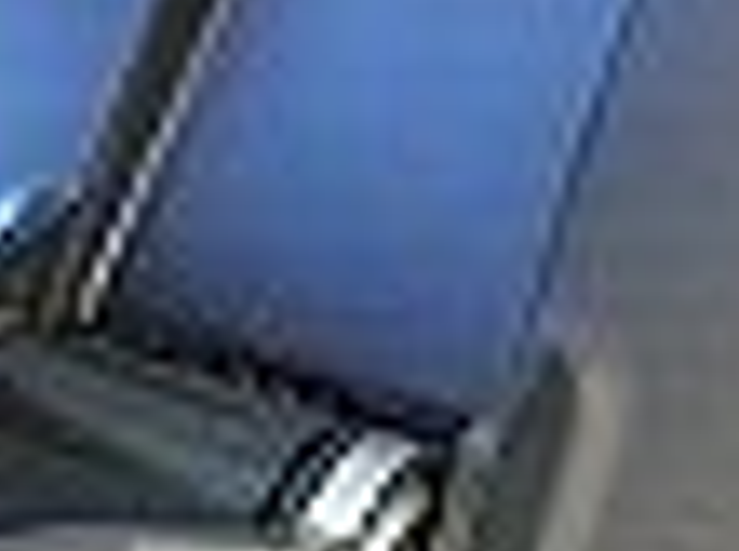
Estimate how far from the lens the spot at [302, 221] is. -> 49.4 centimeters.
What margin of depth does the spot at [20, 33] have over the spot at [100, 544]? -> 26.3 centimeters, approximately.
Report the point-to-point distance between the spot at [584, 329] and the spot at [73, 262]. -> 20.8 centimeters
